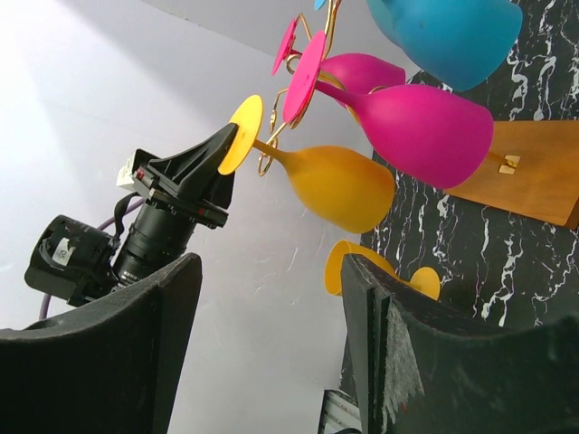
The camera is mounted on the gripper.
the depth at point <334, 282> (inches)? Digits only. 20.5
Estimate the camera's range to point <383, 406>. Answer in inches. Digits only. 3.5
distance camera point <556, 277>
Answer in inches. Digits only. 15.6
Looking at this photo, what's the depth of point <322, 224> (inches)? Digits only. 33.0
